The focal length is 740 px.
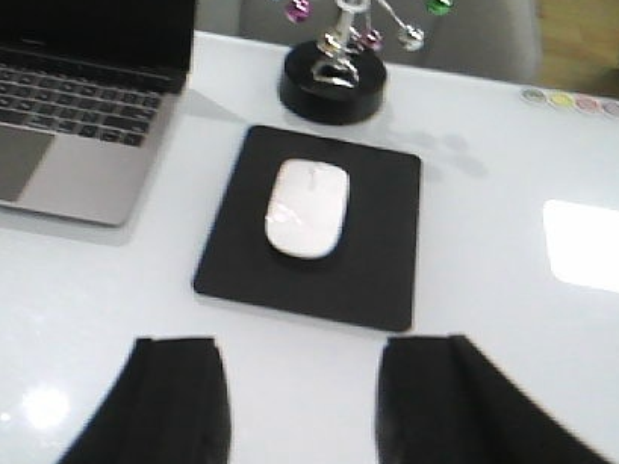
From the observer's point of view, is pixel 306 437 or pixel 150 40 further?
pixel 150 40

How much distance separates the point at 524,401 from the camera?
0.09 m

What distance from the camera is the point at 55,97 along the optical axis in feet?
2.14

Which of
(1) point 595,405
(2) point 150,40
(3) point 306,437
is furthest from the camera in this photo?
(2) point 150,40

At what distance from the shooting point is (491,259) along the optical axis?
60.4cm

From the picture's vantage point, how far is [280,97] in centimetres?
71.4

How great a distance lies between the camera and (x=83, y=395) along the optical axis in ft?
1.54

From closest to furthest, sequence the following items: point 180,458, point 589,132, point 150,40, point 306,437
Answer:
point 180,458 < point 306,437 < point 150,40 < point 589,132

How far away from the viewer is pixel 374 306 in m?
0.55

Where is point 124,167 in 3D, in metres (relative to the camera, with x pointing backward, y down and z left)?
(-0.605, -0.053, 0.151)

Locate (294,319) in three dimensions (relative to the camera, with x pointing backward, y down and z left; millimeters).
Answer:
(-534, 62, 11)

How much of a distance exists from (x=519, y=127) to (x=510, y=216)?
131 millimetres

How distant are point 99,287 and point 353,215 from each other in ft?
0.69

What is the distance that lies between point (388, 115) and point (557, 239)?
196 millimetres

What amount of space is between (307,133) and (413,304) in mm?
206

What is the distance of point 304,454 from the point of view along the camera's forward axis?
46.6cm

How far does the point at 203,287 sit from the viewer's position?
1.765 ft

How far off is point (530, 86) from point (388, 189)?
0.25 m

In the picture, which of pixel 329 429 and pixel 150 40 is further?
pixel 150 40

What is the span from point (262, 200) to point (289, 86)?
14.0 cm

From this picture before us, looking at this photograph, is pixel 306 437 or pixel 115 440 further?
pixel 306 437

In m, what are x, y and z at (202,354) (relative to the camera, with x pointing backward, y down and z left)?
(-0.106, 0.017, 0.015)

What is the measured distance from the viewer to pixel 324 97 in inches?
26.69
